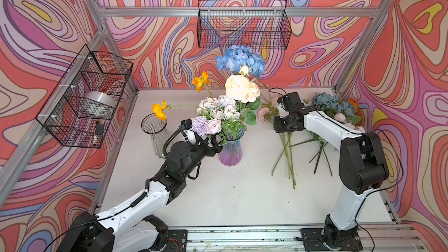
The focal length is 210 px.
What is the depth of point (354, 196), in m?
0.540
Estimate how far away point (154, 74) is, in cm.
120.1
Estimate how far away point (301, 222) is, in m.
0.792
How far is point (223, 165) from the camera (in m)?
0.924
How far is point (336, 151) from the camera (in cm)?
97.0
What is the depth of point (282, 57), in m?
1.150
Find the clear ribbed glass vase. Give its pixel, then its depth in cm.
(156, 126), 84.6 cm
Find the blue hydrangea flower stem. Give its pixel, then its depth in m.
(235, 57), 0.688 m
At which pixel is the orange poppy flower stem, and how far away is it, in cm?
(200, 81), 69.6 cm
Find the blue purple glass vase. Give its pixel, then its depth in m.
(230, 154), 0.882 m
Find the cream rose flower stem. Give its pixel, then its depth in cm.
(241, 89), 63.8 cm
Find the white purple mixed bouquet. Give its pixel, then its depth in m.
(219, 115), 0.703 m
